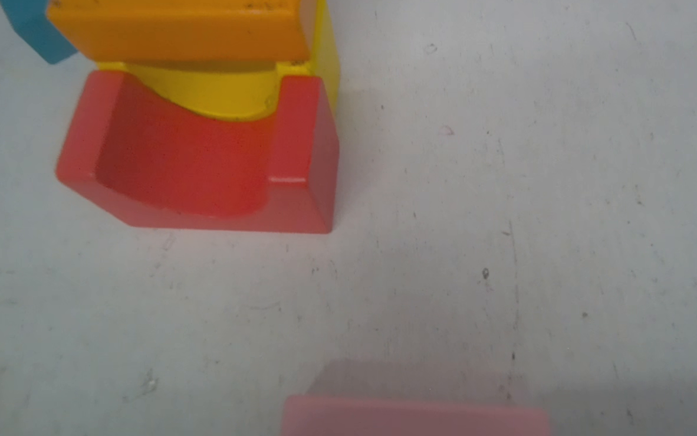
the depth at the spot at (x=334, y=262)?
4.5 inches.
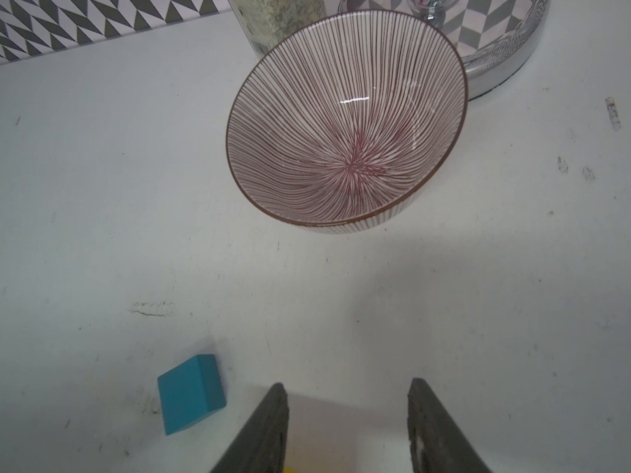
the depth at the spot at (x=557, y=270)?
4.8 inches.
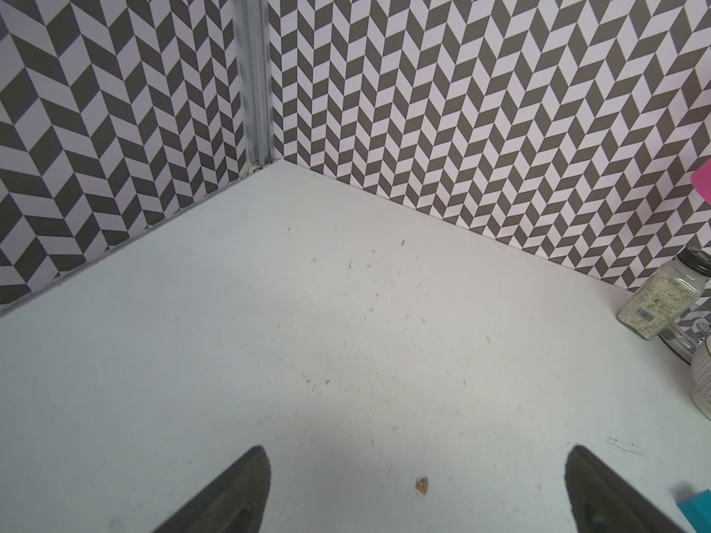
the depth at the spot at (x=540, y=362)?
11.4 inches.
